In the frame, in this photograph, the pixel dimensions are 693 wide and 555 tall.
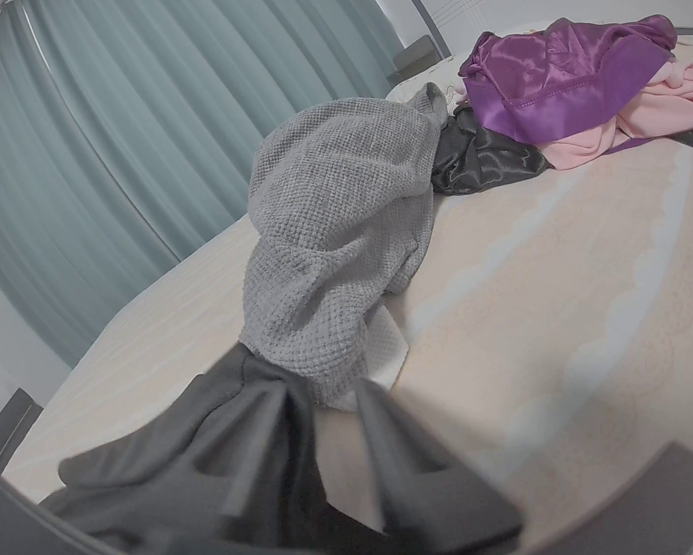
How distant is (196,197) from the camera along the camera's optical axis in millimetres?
1120

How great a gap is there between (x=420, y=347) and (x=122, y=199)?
1586mm

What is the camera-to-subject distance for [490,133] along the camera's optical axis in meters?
0.183

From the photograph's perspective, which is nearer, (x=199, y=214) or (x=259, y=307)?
(x=259, y=307)

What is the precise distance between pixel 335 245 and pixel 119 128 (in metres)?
1.537

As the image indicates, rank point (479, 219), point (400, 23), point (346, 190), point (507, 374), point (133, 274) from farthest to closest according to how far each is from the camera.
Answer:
point (133, 274) > point (400, 23) > point (479, 219) > point (346, 190) > point (507, 374)

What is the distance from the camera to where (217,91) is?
0.922 metres

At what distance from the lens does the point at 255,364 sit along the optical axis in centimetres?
9.6

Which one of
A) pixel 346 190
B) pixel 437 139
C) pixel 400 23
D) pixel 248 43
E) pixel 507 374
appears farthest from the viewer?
pixel 400 23

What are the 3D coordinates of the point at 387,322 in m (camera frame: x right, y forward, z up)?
(0.021, 0.128, -0.023)

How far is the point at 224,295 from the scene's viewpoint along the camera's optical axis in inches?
12.63

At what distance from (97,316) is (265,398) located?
2.059 meters

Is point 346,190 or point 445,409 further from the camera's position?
point 346,190

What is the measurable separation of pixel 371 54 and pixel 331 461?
160.0 centimetres

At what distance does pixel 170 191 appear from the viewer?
3.515 ft

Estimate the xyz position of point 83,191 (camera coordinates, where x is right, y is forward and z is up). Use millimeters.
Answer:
(-1466, 915, 450)

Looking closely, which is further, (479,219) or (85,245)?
(85,245)

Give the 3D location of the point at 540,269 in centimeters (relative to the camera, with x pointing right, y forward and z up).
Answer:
(9.8, 11.3, 0.2)

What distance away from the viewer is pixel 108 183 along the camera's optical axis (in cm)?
94.8

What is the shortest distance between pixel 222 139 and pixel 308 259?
128.0 centimetres

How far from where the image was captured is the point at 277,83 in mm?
985

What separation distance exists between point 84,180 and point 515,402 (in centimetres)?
179.5

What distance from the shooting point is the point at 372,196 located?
0.149m
